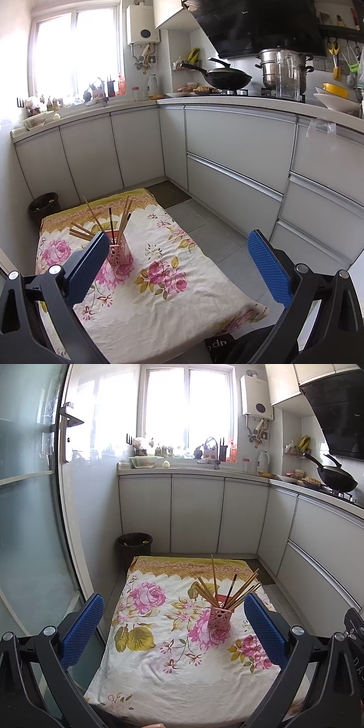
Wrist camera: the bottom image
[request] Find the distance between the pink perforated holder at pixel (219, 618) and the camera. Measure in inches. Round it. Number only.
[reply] 20
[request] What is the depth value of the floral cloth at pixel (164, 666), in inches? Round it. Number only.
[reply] 16
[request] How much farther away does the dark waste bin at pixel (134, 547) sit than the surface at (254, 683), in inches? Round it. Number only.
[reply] 30
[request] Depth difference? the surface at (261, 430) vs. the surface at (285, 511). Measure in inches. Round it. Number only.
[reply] 14
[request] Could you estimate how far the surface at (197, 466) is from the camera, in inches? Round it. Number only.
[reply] 63
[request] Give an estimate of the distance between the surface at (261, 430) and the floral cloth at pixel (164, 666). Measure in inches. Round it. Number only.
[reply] 83
